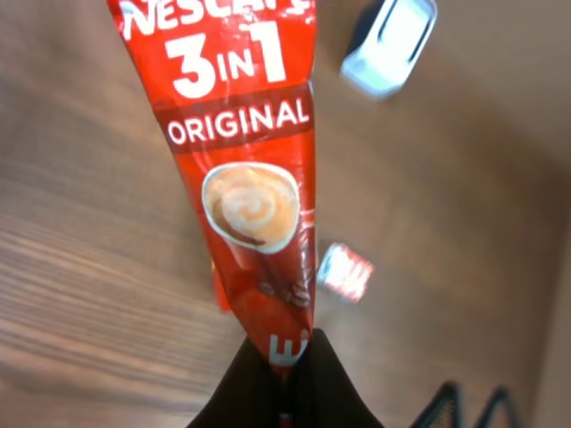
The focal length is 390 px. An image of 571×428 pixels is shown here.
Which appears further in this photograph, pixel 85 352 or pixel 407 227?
pixel 407 227

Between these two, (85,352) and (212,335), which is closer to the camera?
(85,352)

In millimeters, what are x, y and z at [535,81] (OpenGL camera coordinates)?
(438, 232, -667)

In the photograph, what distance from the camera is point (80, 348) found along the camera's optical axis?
1.286ft

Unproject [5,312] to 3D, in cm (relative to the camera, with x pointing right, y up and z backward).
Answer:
(-26.4, -9.3, -36.2)

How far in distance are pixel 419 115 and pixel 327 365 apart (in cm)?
64.3

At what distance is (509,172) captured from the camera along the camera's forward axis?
0.781m

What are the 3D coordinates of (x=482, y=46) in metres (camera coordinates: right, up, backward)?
(0.328, 0.278, -0.636)

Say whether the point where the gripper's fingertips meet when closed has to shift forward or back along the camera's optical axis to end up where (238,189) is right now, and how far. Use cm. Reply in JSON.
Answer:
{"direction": "back", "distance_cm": 3.0}

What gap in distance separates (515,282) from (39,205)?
0.838m

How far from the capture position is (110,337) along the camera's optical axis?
406 mm

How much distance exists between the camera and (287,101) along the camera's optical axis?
0.198 feet

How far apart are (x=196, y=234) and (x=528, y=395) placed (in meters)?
0.800

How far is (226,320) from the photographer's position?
1.545ft

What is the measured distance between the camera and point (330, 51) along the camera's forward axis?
555mm

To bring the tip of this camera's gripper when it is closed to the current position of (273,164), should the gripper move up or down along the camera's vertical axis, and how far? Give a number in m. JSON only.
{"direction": "up", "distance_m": 0.042}

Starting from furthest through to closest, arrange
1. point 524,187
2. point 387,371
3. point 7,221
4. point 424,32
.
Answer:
point 524,187, point 387,371, point 424,32, point 7,221

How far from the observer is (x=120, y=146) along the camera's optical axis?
1.358ft

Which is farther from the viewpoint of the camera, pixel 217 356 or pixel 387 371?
pixel 387 371

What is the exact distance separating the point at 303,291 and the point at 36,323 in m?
0.399

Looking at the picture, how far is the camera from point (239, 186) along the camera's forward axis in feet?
0.213

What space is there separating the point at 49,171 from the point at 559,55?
72.7 centimetres

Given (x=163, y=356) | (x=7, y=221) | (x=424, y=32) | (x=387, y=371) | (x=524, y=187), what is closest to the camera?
(x=7, y=221)

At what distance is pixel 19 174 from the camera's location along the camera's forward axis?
1.208 feet

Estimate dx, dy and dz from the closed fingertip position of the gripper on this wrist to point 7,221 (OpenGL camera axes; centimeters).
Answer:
(-26.3, 2.7, -26.9)

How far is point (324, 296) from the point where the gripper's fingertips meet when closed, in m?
0.460

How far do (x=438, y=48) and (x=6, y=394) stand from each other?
769 mm
